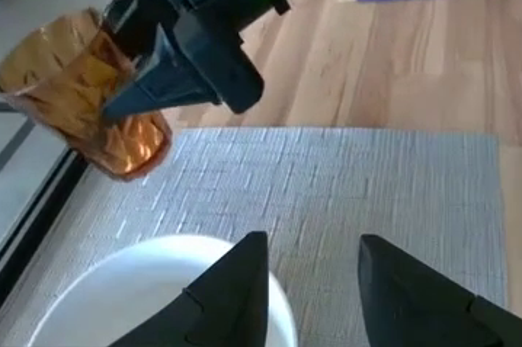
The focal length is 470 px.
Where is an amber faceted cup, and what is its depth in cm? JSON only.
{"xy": [66, 68], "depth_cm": 29.8}
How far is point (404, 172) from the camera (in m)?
0.380
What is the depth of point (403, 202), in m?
0.360
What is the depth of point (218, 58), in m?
0.275
